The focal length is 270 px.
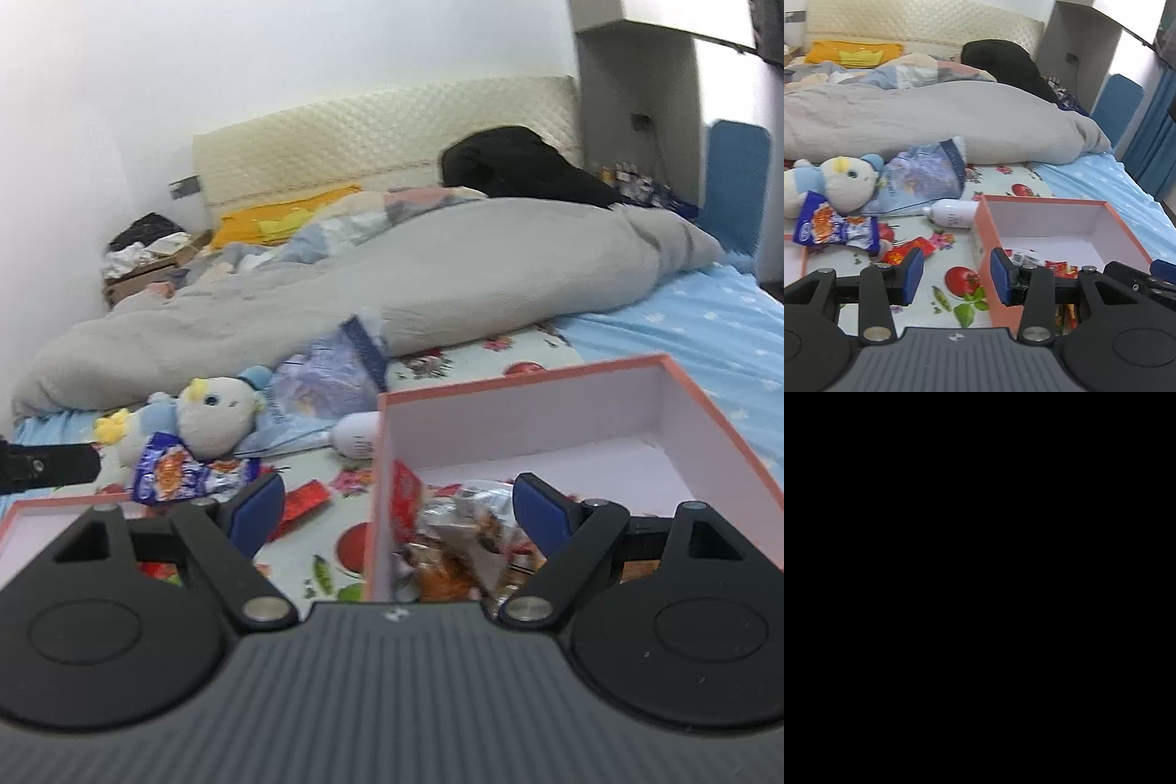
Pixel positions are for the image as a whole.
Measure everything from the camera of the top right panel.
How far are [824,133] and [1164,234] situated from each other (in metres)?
1.142

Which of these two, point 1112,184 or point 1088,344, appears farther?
point 1112,184

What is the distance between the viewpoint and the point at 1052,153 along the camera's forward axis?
922mm

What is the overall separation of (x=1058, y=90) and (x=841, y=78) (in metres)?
1.818

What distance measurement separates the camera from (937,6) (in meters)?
1.583

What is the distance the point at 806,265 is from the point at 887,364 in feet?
1.529

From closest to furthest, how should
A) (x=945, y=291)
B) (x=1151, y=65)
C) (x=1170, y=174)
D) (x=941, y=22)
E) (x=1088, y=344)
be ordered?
(x=1088, y=344)
(x=945, y=291)
(x=941, y=22)
(x=1151, y=65)
(x=1170, y=174)

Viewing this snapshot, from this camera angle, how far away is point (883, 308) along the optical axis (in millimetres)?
70

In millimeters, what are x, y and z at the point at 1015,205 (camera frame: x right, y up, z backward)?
(73, -20, -553)

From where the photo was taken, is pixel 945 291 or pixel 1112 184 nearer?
pixel 945 291

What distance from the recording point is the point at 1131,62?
1.790 m

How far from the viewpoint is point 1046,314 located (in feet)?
0.234

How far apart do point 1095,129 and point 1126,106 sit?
94.4 centimetres

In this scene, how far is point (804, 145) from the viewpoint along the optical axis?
565mm

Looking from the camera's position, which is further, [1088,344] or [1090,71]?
[1090,71]

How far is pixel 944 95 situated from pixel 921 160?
45.3cm

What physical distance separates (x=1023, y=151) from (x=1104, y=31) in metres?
1.731

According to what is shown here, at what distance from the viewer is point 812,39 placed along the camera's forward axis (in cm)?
141.8

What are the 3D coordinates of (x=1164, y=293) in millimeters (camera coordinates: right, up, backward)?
(129, -68, -146)

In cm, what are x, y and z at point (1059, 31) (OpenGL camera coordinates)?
(70.8, 139.2, -192.8)

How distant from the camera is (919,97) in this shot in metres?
0.929

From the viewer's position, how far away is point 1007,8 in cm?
176.3

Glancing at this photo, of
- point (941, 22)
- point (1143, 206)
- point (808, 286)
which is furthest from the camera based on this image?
point (941, 22)
